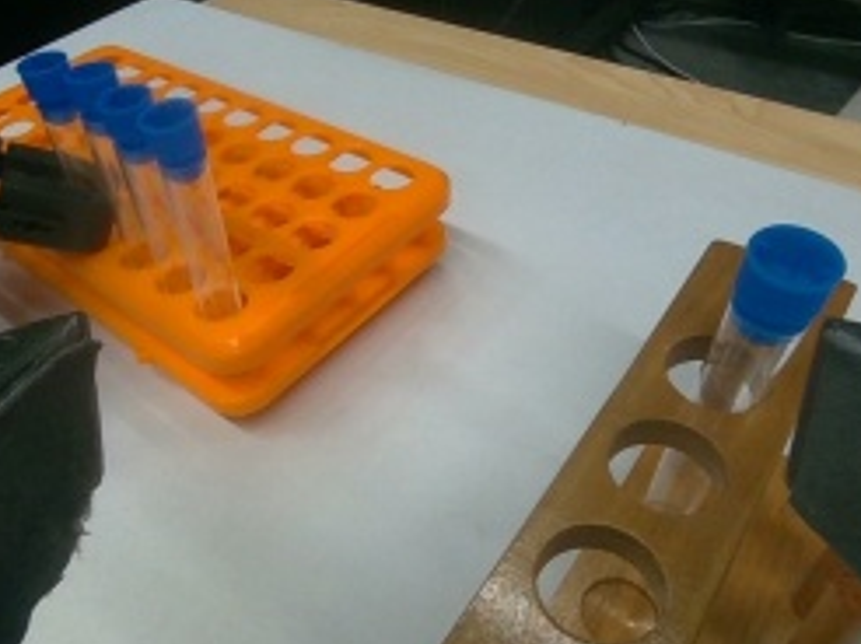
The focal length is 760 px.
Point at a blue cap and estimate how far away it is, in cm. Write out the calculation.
Pixel: (792, 271)
Edge pixels: (745, 334), (813, 232)
Apparent size = sqrt((813 - 745)**2 + (334 - 232)**2) = 123 px
Physical size ~ 2.2 cm
Distance = focal length * physical size / apparent size = 760 * 2.2 / 123 = 13.6 cm
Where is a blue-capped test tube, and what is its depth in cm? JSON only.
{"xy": [169, 124], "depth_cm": 20.3}
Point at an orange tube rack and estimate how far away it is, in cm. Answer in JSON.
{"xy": [334, 204], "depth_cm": 29.1}
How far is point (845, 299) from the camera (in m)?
0.181
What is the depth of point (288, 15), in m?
0.595
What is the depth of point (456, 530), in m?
0.239
